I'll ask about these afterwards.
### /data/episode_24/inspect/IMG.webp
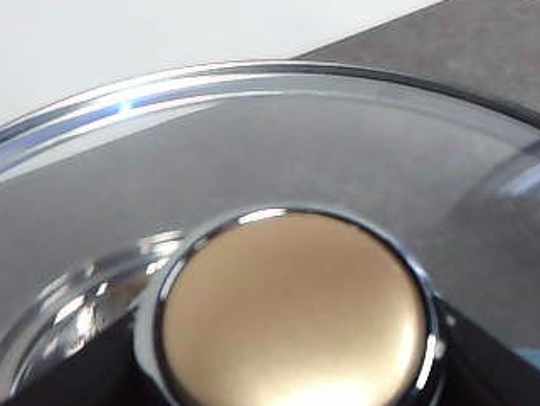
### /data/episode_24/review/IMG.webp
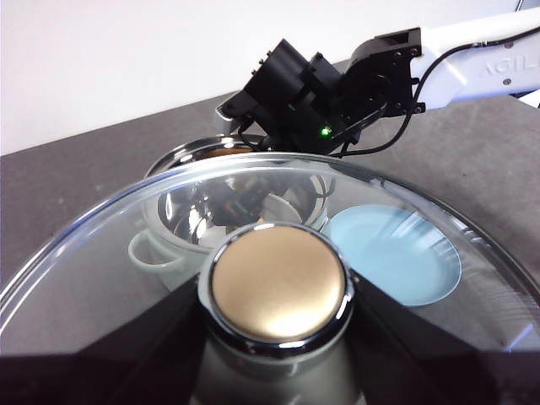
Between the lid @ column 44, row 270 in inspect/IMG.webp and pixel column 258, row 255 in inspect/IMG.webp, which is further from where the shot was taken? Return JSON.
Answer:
{"answer": "lid @ column 44, row 270 in inspect/IMG.webp"}
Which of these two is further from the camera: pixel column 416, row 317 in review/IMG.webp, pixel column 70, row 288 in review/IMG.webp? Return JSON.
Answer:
{"answer": "pixel column 70, row 288 in review/IMG.webp"}
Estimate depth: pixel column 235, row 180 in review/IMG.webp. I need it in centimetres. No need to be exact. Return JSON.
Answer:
{"answer_cm": 21}
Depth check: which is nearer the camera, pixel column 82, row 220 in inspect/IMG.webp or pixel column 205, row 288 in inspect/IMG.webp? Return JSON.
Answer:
{"answer": "pixel column 205, row 288 in inspect/IMG.webp"}
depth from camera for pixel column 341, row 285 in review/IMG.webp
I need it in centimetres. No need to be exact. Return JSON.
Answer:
{"answer_cm": 10}
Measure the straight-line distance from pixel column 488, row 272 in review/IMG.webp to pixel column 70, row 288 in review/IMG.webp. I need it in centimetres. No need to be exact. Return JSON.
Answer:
{"answer_cm": 19}
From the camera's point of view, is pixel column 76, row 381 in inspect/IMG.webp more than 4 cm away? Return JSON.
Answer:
{"answer": true}
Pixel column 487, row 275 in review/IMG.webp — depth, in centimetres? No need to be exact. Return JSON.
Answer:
{"answer_cm": 17}
